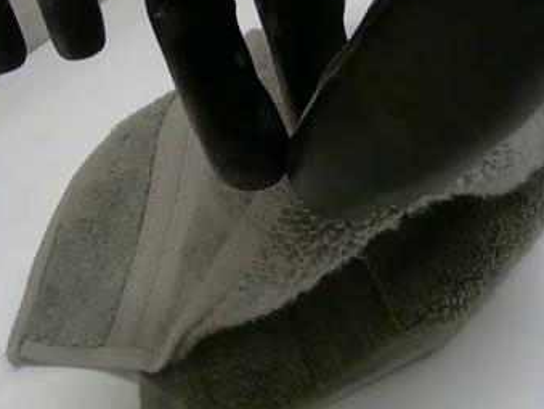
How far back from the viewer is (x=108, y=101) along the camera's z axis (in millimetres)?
531

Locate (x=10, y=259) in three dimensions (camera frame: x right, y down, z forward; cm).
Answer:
(-15.9, 3.3, 37.9)

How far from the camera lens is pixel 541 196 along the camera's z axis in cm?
23.7

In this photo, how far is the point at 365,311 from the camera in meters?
0.23

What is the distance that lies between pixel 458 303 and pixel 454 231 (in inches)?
1.13

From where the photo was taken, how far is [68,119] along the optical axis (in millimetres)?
536

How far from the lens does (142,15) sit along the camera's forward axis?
0.71 meters

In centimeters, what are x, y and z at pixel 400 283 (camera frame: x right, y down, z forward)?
(4.7, 2.9, 22.8)

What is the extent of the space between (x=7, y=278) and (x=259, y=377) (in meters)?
0.20

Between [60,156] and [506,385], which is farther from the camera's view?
[60,156]

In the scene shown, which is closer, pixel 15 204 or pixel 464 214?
pixel 464 214

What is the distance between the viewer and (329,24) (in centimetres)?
14.4

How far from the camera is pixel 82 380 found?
0.27 m

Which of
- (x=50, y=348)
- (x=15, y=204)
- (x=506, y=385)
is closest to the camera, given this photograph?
(x=506, y=385)

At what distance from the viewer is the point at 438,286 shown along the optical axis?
8.70 inches

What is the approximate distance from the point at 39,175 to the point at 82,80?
0.576 feet

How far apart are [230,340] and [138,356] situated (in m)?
0.04

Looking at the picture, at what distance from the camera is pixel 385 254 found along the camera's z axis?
0.781ft

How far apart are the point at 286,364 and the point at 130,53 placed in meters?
0.46

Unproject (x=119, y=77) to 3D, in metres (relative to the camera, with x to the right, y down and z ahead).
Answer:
(-0.137, -0.113, 0.570)

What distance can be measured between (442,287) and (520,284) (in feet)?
0.10

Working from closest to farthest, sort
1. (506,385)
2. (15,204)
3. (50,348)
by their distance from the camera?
(506,385) → (50,348) → (15,204)

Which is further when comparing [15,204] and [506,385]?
[15,204]
